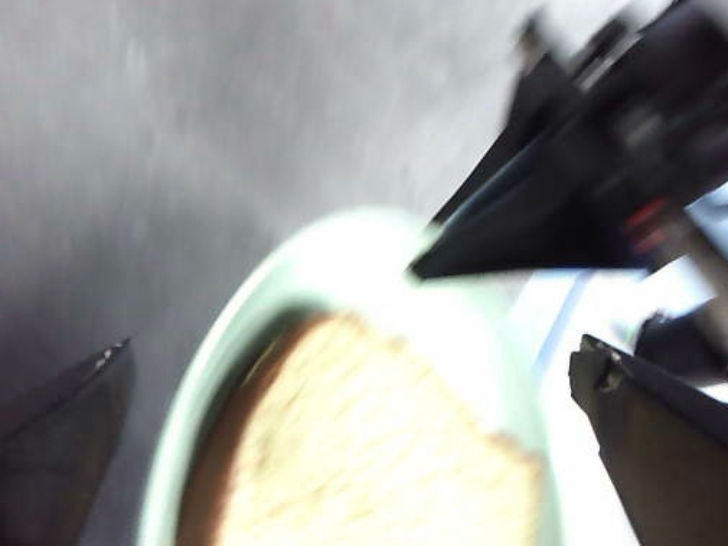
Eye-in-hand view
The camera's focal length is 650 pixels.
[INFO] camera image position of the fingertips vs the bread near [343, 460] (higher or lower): higher
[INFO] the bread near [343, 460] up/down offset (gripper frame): down: 34 millimetres
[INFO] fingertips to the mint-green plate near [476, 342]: 131 millimetres
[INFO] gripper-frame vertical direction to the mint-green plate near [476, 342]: down
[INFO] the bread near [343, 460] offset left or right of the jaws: left: 3 millimetres
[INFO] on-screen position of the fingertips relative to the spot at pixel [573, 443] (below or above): above
